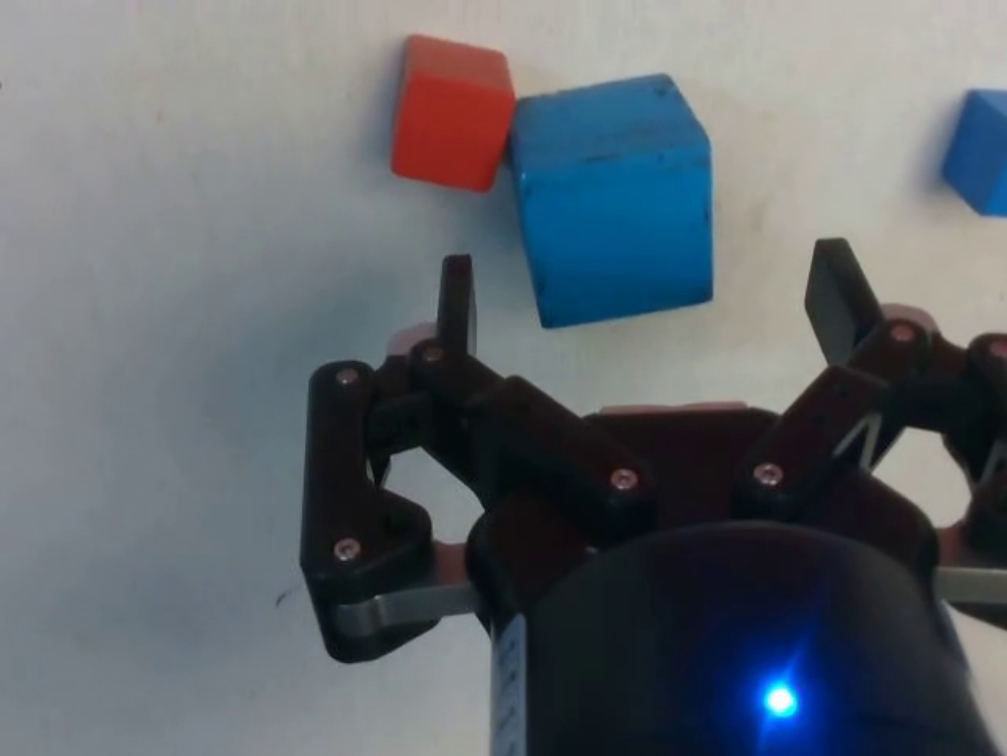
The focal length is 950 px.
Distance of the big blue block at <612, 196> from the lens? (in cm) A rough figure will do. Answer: 25
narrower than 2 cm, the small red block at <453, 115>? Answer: No
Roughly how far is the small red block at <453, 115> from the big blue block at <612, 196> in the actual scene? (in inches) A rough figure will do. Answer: 2
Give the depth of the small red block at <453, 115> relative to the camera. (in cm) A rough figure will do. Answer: 25
